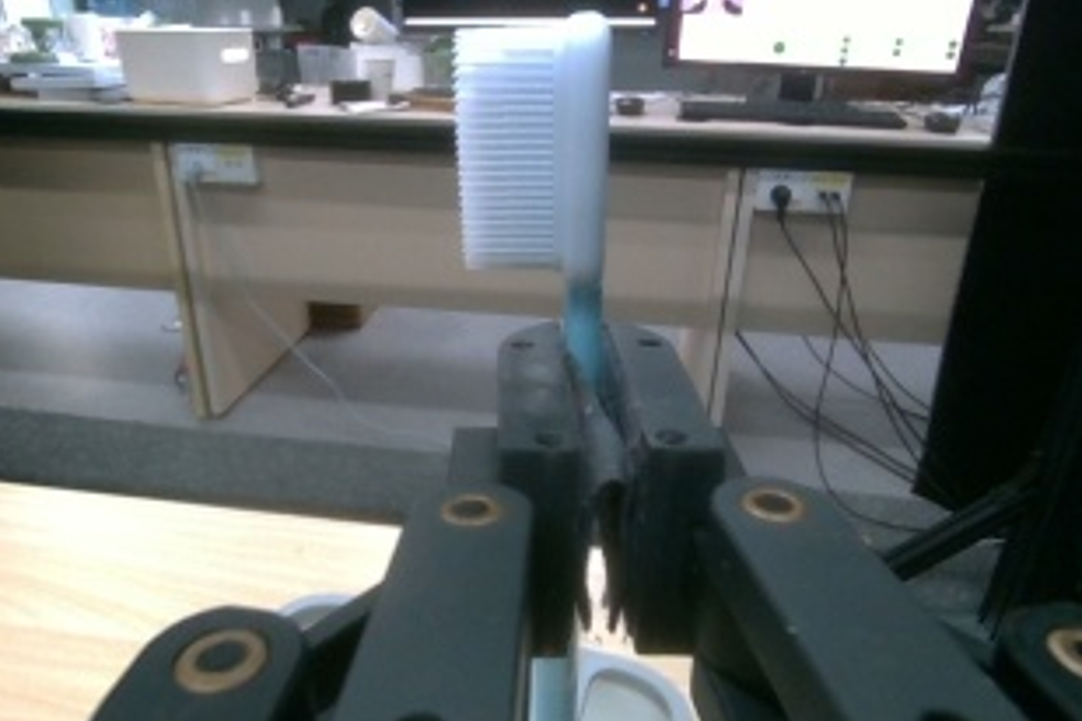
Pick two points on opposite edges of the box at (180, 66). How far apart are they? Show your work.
Real size: about 24.8 cm
Edge pixels: (124, 66), (253, 66)
Size in pixels = 253 - 124 = 129 px
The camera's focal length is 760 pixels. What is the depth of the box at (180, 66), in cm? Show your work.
Depth = focal length * real size / size in pixels = 760 * 24.8 / 129 = 146.1 cm
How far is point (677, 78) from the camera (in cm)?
178.1
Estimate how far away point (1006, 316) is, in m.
1.123
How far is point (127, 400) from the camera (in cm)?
191.3
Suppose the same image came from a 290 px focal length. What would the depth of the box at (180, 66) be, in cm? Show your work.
Depth = focal length * real size / size in pixels = 290 * 24.8 / 129 = 55.8 cm
